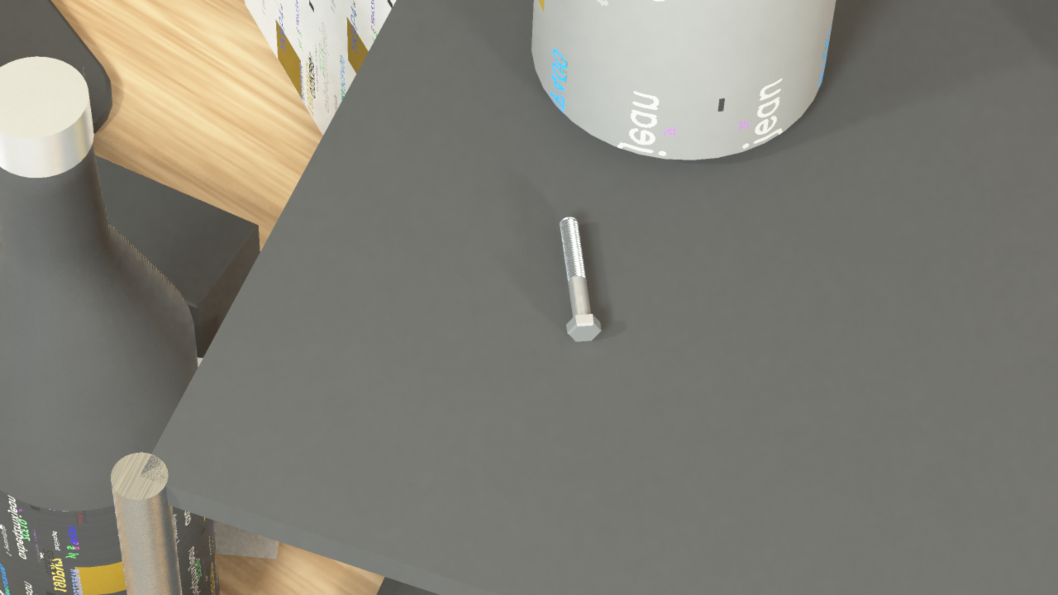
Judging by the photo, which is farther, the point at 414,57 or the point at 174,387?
the point at 174,387

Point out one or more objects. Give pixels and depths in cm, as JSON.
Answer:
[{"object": "bolt", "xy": [577, 284], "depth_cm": 79.1}]

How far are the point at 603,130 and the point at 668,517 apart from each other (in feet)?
0.395

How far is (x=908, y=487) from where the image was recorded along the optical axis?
0.763 metres

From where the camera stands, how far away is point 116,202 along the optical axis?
1112mm

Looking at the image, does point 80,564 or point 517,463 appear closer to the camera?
point 517,463

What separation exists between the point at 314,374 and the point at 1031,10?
242mm

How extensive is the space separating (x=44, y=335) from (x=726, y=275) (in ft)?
0.692

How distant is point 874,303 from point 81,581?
0.299 metres

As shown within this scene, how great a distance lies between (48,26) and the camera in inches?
48.72

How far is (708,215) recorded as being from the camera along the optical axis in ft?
2.674

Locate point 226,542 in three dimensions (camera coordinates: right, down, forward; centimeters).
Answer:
(-11.0, 8.9, 108.8)

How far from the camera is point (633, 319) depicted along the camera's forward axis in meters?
0.793

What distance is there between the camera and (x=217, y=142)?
1215 millimetres

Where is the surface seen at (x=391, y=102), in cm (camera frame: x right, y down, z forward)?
(-3.8, -5.4, 83.6)

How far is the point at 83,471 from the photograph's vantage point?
35.85 inches

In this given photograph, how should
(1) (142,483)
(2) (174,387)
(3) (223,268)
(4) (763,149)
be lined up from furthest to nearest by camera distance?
(3) (223,268) → (2) (174,387) → (4) (763,149) → (1) (142,483)

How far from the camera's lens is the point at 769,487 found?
0.761 meters
